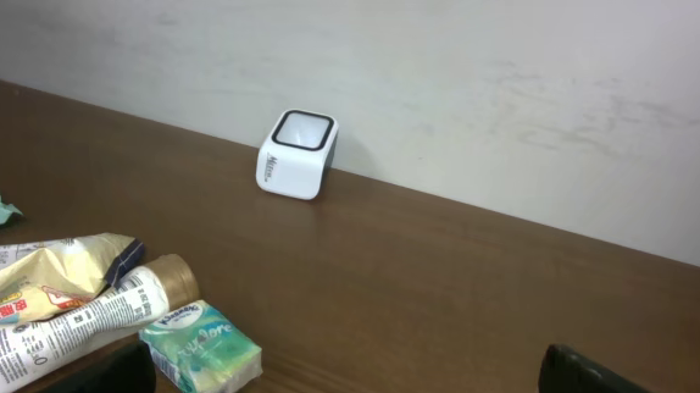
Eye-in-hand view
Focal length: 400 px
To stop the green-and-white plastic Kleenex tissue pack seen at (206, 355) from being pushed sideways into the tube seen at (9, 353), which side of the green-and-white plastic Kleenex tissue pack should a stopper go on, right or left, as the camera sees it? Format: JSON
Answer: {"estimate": "left"}
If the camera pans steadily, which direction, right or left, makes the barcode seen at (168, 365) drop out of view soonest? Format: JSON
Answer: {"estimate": "right"}
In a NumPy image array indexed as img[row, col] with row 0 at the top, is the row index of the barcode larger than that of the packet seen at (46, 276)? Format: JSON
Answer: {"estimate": "yes"}
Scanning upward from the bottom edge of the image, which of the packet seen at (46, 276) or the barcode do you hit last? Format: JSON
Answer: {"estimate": "the packet"}
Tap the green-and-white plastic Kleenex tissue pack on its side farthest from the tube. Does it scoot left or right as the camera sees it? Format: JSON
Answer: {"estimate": "left"}
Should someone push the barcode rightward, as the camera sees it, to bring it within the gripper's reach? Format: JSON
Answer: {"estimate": "yes"}
